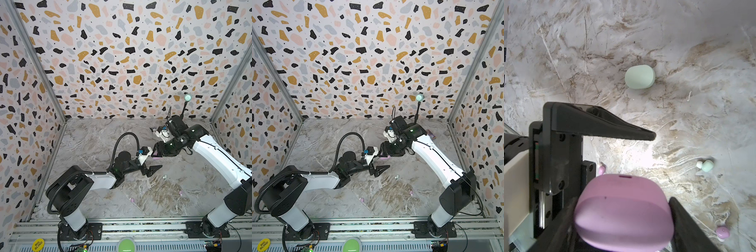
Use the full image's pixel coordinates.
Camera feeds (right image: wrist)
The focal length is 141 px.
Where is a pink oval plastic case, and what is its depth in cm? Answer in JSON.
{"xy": [621, 214], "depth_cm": 7.8}
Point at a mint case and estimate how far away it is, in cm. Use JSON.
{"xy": [639, 76], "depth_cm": 27.2}
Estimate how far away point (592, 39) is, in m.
0.34
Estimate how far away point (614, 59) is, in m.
0.32
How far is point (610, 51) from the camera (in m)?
0.32
